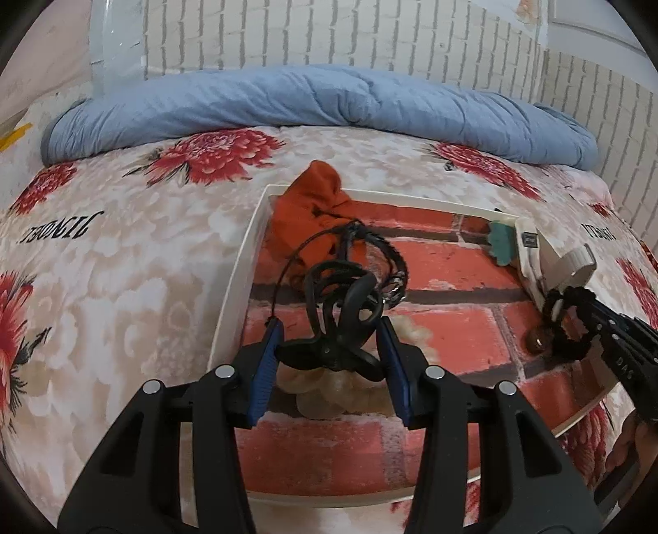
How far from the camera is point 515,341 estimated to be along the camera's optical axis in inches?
6.36

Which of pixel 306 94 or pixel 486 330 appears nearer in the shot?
pixel 486 330

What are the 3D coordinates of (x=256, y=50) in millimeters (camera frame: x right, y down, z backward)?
(-263, -766, -655)

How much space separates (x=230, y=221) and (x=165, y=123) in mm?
426

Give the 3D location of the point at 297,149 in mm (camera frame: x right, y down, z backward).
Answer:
(-54, -191, -403)

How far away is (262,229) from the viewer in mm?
213

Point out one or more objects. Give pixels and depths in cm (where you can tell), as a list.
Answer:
- cream scrunchie (329, 397): 11.0 cm
- rolled blue quilt (329, 107): 49.0 cm
- shallow tray (236, 296): 14.9 cm
- metal ring (382, 263)
- brown round pendant (534, 343): 15.4 cm
- bracelet (569, 325)

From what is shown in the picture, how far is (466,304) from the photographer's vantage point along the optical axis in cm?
18.9

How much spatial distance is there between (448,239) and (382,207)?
7.9 cm

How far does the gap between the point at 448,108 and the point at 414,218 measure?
0.487 metres

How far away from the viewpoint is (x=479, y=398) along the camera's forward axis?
0.063 m

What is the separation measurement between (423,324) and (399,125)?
1.693 feet

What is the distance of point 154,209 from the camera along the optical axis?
0.247m

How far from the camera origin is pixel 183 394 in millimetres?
66

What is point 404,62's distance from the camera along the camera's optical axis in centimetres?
74.0

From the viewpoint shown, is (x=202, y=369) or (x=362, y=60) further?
(x=362, y=60)

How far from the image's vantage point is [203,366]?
0.429 feet
